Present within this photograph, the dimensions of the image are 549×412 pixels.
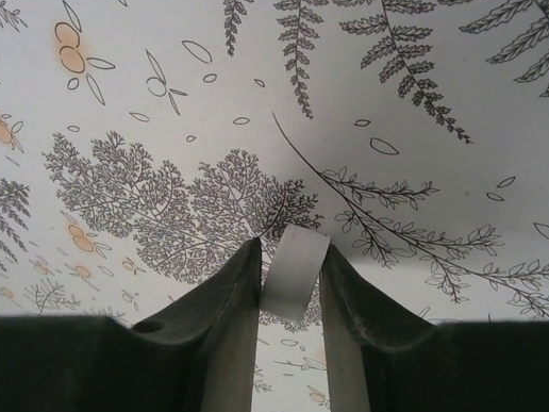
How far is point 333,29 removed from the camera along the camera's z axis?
102 millimetres

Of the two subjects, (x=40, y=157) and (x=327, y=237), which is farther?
(x=40, y=157)

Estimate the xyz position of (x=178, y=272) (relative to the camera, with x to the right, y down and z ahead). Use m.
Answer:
(-0.043, 0.029, 0.190)

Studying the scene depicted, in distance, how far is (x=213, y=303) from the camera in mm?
89

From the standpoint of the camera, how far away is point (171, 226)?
17.2 cm

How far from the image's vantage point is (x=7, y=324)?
3.6cm

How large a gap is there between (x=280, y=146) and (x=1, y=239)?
0.604 feet

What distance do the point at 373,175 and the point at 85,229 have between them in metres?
0.139

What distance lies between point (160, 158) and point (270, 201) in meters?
0.043

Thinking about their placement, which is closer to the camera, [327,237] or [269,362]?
[327,237]

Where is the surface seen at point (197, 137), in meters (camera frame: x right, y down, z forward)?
(-0.025, -0.023, 0.139)

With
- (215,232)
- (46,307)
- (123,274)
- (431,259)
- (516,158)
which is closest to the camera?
(516,158)

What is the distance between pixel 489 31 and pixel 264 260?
0.356 ft

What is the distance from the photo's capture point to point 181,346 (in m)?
0.047

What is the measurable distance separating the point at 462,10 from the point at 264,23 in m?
0.048

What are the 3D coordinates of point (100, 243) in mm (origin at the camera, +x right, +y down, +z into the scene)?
(-81, 17, 199)

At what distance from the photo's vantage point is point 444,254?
0.131 meters

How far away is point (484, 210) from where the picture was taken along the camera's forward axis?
11.7cm

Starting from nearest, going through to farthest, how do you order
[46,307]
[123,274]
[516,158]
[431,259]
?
[516,158]
[431,259]
[123,274]
[46,307]

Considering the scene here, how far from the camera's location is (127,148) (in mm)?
155

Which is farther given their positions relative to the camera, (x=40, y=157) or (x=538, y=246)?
(x=40, y=157)

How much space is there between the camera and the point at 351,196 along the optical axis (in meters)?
0.131
